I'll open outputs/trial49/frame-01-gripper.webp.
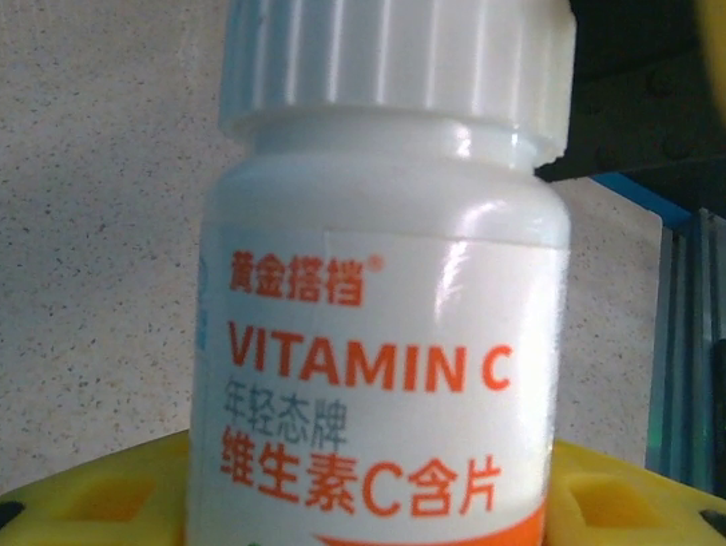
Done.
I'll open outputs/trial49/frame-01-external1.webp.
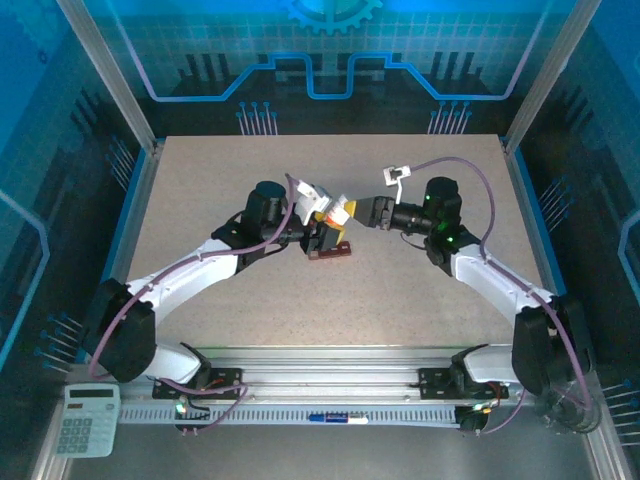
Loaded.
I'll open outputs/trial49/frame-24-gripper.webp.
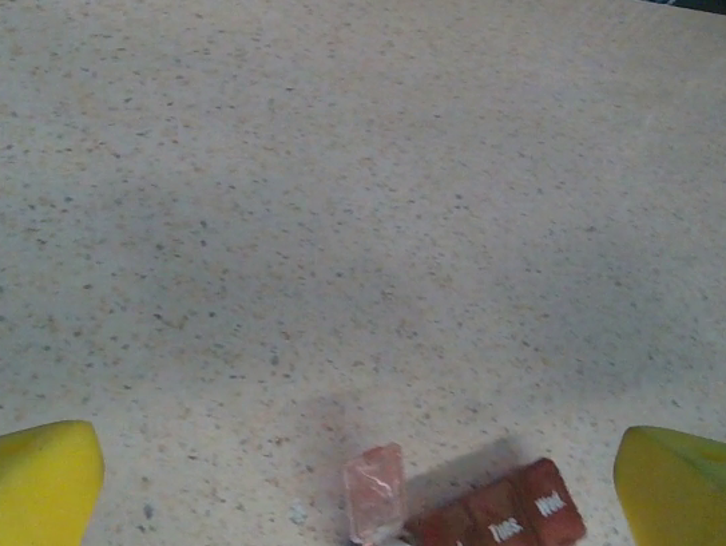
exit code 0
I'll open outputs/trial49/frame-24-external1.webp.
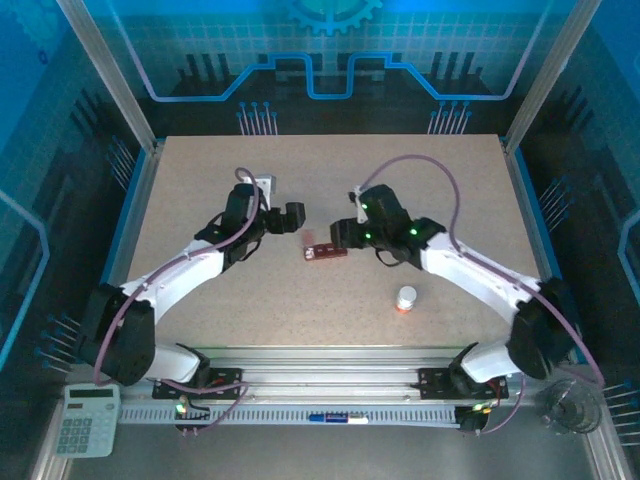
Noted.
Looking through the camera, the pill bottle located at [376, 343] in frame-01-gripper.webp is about 44mm away.
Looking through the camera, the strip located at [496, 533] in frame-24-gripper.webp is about 239mm away.
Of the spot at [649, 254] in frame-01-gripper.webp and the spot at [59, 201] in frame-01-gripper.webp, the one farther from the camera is the spot at [649, 254] in frame-01-gripper.webp.
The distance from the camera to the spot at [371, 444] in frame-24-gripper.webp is 261mm.
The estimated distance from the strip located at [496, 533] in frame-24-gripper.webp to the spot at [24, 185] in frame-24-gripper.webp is 284mm.
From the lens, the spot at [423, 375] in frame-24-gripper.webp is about 288mm away.
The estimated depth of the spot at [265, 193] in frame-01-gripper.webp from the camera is 46mm.
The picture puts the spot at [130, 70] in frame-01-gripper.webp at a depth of 480mm.
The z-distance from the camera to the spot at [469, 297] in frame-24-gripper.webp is 321mm.
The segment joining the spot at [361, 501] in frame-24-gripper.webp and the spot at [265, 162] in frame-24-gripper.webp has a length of 196mm.
